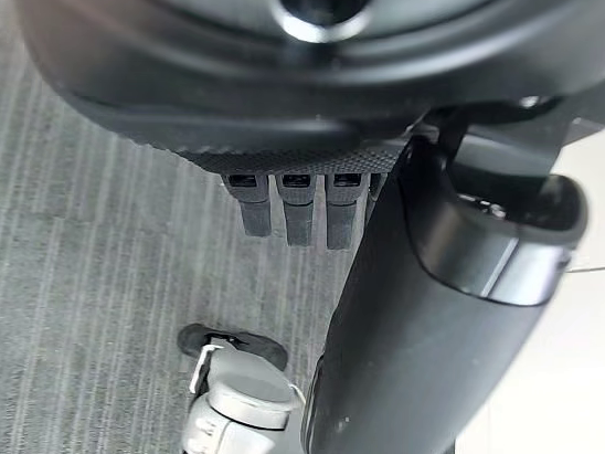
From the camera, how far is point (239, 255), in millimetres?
roughly 618 mm

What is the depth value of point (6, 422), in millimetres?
roughly 497 mm

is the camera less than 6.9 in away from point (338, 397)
yes

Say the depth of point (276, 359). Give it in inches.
roughly 23.4 in

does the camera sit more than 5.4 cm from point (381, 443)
yes

